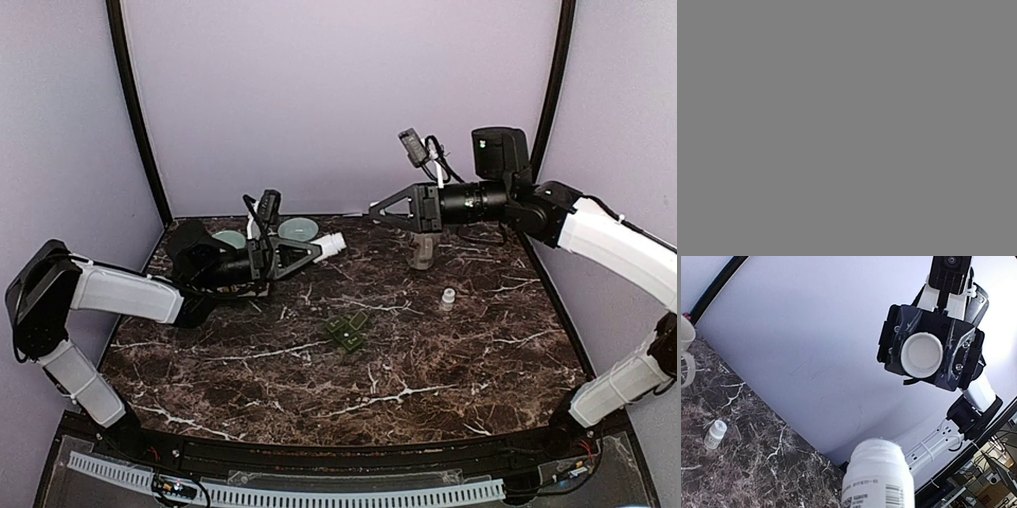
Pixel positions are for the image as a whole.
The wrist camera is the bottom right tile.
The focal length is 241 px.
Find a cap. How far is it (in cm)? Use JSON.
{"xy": [925, 355], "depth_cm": 15.8}
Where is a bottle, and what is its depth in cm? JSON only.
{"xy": [878, 506], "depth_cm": 8.1}
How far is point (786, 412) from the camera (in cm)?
74.6
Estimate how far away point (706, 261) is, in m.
0.491
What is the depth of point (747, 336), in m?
0.675
